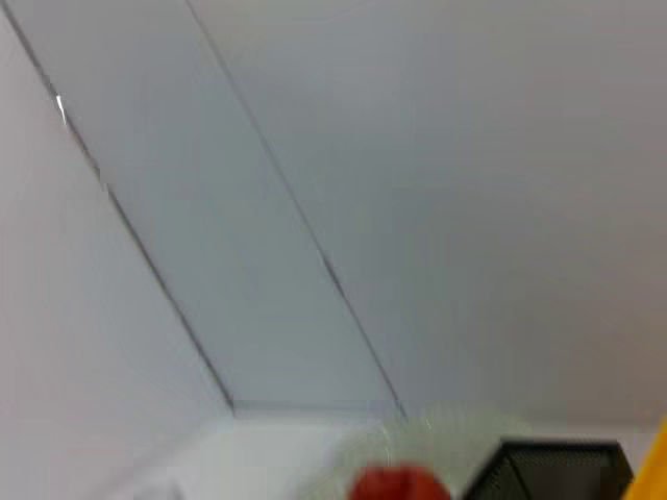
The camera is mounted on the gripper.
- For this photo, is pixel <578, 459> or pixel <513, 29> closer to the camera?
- That would be pixel <578, 459>.
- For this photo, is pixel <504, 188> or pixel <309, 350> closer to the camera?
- That would be pixel <504, 188>.
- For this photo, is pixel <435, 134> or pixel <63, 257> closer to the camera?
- That would be pixel <435, 134>.
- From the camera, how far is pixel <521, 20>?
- It's 0.42 m away.
